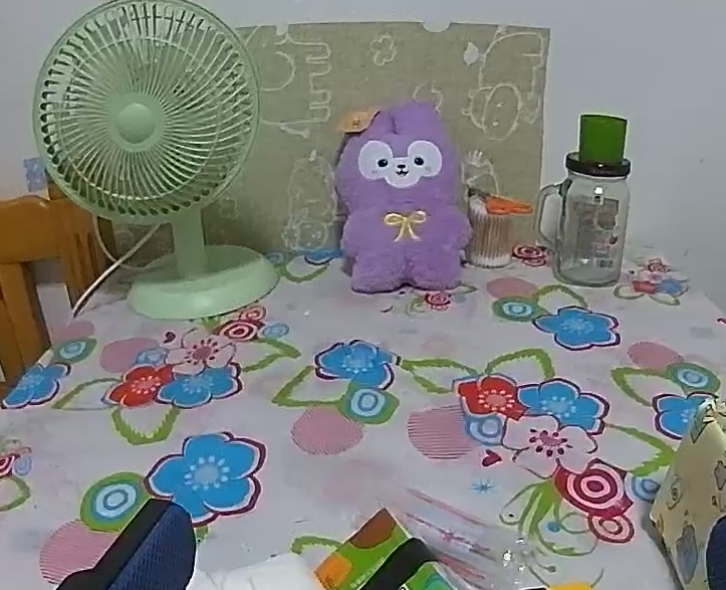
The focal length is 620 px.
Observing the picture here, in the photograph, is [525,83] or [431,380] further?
[525,83]

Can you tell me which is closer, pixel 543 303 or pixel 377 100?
pixel 543 303

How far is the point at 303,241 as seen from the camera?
2.596 feet

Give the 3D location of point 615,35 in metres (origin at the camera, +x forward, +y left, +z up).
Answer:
(0.675, -0.302, 0.328)

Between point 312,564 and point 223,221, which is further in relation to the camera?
point 223,221

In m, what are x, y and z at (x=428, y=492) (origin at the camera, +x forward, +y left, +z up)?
(0.374, -0.039, -0.124)

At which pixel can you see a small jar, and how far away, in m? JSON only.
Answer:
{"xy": [492, 235], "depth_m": 0.701}

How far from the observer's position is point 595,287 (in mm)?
650

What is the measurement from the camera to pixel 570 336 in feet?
1.819

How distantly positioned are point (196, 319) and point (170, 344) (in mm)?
53

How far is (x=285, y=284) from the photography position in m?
0.688

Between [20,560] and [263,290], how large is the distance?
40.3cm

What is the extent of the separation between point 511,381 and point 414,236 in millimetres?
212

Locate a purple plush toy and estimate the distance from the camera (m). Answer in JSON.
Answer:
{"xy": [402, 200], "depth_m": 0.644}

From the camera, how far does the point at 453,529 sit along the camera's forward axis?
0.313 metres

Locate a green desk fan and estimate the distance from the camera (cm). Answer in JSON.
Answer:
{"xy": [151, 140], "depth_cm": 50.7}

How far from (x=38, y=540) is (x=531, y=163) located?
670 millimetres

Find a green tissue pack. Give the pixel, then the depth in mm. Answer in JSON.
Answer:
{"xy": [397, 587], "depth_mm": 267}

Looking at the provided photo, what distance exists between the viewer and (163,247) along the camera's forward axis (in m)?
0.788

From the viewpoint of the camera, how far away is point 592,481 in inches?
14.57

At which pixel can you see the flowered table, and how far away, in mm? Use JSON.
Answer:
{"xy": [442, 421], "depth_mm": 444}

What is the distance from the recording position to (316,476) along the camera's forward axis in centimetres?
39.5
